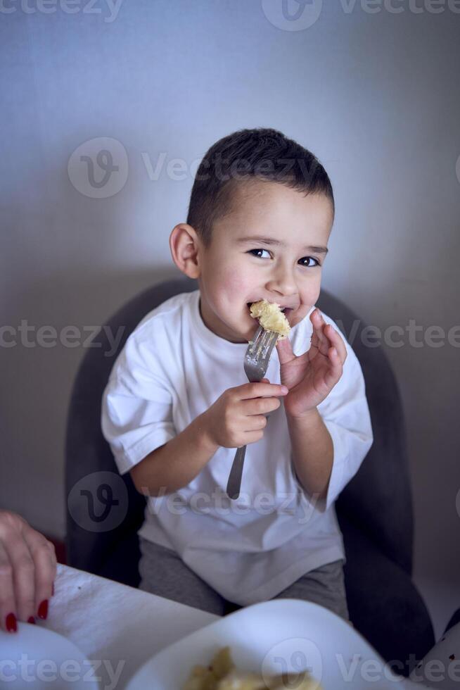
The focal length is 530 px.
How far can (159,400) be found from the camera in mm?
913

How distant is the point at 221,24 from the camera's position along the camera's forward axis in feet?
2.81

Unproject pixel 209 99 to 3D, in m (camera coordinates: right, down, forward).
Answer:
(-0.04, -0.42, 0.90)

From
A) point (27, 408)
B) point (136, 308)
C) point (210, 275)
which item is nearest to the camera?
point (210, 275)

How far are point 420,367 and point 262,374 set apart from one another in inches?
16.1

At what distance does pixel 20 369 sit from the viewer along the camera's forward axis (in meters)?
1.38

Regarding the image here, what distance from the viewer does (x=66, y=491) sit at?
3.43ft

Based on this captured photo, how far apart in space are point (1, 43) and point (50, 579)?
1007 millimetres

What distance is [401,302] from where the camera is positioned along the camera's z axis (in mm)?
933

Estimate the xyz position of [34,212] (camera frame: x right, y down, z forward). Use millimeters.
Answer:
(-438, -298, 1188)

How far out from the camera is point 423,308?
36.2 inches

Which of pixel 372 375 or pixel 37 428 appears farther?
pixel 37 428

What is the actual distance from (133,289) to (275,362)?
445 mm

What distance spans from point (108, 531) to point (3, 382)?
1.84 ft

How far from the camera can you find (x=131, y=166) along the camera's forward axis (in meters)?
1.04

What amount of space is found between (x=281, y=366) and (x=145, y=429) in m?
0.27

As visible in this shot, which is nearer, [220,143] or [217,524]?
[220,143]

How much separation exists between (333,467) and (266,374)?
180 mm

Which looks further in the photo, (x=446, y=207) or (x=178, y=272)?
(x=178, y=272)

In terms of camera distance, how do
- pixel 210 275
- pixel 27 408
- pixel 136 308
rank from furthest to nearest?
pixel 27 408, pixel 136 308, pixel 210 275

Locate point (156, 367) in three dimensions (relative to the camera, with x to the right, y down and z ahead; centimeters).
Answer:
(-13, 4, 93)

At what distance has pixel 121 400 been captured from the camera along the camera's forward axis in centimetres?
91

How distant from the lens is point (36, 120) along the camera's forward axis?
110 cm
